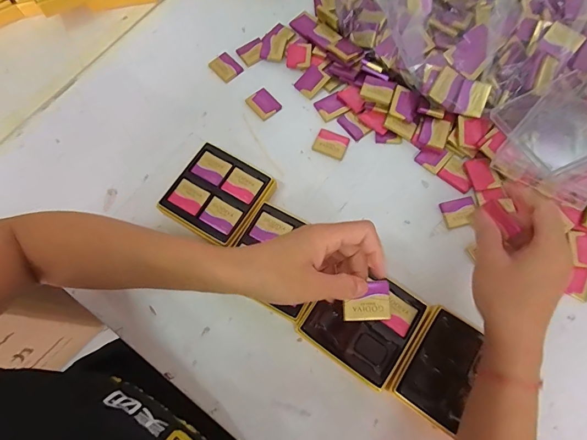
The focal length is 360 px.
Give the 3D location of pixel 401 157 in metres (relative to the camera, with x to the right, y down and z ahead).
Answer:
(0.134, -0.077, 0.448)

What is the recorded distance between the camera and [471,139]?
44.2 centimetres

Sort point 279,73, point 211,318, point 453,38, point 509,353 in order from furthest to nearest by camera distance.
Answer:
point 279,73 → point 453,38 → point 211,318 → point 509,353

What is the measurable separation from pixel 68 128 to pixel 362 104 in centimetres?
38.5

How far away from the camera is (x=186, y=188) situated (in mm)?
413

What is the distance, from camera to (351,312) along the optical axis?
0.302 m

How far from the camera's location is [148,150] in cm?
46.6

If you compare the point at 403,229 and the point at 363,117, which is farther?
the point at 363,117

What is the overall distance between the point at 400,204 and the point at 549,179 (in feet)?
0.547

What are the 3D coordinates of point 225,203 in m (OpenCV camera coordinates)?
(-0.075, -0.018, 0.406)

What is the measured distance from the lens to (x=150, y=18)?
53.6cm

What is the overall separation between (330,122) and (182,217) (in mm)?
219

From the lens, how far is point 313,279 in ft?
0.913

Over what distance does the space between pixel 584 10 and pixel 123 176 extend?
22.47 inches

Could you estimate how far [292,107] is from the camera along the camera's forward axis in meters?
0.475

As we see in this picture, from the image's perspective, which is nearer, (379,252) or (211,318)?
(379,252)

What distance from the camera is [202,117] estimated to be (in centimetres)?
47.6

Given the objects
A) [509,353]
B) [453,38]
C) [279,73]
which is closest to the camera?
[509,353]

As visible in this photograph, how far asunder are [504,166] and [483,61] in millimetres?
129

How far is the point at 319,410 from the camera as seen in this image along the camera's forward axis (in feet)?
1.160

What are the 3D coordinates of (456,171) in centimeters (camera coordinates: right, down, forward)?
(19.6, -5.9, 43.7)

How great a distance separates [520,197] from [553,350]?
0.178 meters

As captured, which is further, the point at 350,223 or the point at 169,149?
the point at 169,149
